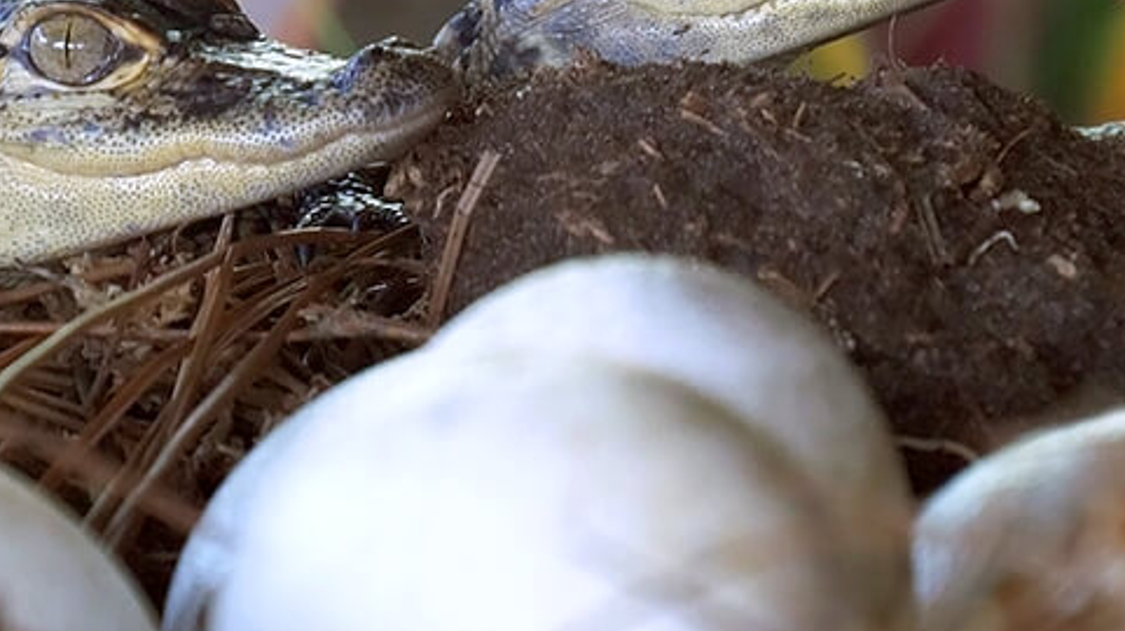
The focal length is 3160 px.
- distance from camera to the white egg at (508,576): 8 inches
